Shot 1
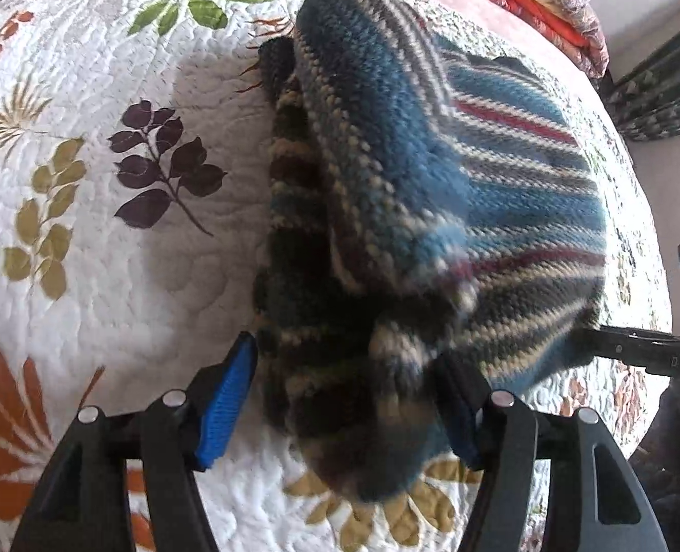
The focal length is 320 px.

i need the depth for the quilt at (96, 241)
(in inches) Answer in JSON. {"answer_in": 4.8}
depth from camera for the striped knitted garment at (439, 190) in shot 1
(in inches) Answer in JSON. {"answer_in": 3.4}
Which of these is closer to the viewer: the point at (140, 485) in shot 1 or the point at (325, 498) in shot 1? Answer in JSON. {"answer": "point at (140, 485) in shot 1"}
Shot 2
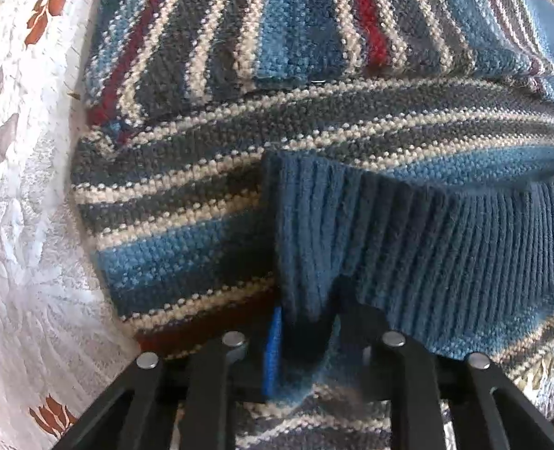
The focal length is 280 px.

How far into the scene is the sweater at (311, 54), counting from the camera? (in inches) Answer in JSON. {"answer_in": 4.1}
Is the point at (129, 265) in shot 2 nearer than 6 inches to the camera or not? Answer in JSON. {"answer": true}
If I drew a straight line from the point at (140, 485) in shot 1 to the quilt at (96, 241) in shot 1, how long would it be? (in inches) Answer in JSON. {"answer_in": 4.8}
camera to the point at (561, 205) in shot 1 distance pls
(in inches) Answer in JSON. {"answer_in": 6.0}
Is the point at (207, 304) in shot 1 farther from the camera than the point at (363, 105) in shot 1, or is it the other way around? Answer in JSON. {"answer": "point at (207, 304) in shot 1"}
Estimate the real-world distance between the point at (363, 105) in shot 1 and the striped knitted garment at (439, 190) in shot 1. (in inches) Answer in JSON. {"answer_in": 1.4}
